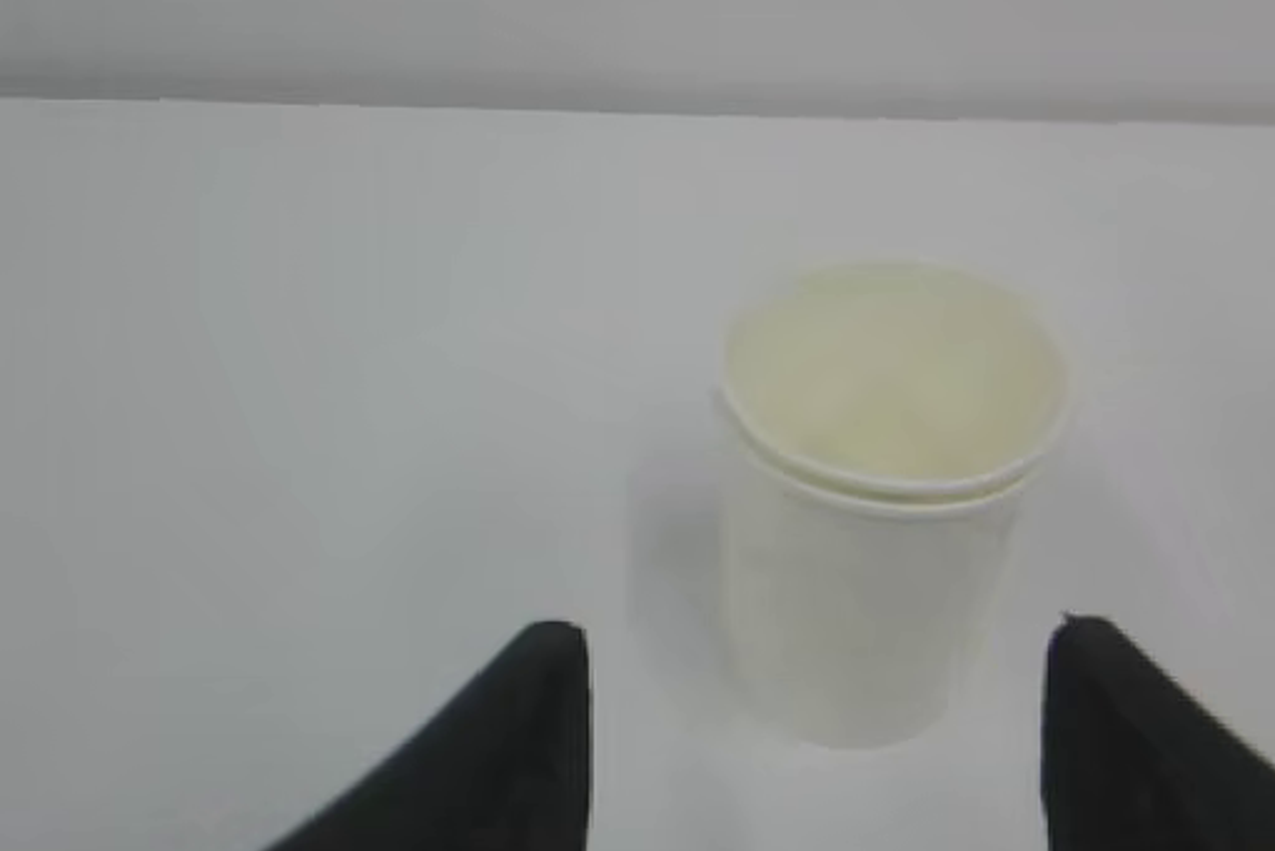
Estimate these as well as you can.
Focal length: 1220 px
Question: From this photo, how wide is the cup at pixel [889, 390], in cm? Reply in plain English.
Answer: The span of the cup at pixel [889, 390] from edge to edge is 5.5cm.

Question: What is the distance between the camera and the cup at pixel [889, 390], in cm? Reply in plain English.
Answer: Along the camera's viewing axis, the cup at pixel [889, 390] is 26.4cm out.

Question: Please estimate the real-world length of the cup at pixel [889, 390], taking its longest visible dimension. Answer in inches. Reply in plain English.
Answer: The real-world length of the cup at pixel [889, 390] comes to approximately 3.9in.

